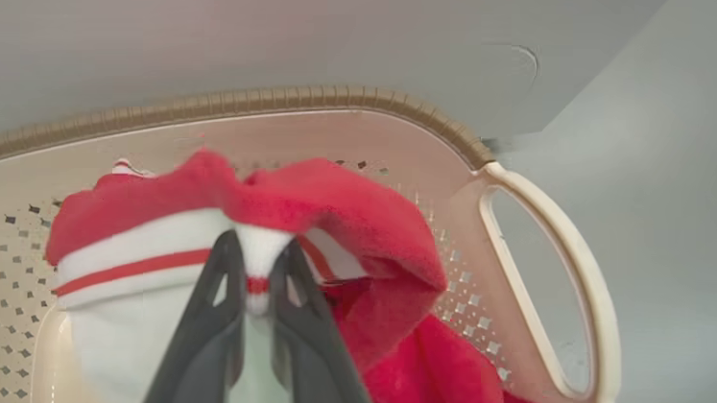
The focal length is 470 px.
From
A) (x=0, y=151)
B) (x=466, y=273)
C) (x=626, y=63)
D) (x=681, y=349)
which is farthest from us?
(x=626, y=63)

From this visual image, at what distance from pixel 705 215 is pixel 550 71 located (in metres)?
0.202

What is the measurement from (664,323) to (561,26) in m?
0.220

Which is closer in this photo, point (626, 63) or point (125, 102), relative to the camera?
point (125, 102)

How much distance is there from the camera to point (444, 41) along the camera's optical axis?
248 mm

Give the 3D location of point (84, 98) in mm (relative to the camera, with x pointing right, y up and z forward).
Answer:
(-128, 48, 199)

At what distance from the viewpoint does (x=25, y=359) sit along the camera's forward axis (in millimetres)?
243

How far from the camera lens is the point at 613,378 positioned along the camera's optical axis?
175 millimetres

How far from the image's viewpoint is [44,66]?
0.576ft

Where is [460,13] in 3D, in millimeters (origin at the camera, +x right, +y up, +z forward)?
(49, 90, 233)

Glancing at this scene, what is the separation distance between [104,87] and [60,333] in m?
0.164

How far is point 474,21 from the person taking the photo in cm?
24.2

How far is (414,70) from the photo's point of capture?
264 mm

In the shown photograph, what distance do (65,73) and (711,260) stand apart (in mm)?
448

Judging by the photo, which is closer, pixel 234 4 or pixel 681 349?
pixel 234 4

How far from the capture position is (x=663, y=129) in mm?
452

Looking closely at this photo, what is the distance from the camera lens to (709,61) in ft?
1.680

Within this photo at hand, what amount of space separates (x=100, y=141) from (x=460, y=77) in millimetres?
201

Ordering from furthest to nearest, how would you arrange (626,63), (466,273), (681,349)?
(626,63)
(681,349)
(466,273)

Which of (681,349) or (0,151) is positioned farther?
(681,349)

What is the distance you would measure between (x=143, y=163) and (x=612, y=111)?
0.402m

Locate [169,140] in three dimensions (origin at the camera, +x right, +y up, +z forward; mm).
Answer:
(-89, 28, 211)

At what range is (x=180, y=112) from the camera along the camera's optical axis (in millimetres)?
205
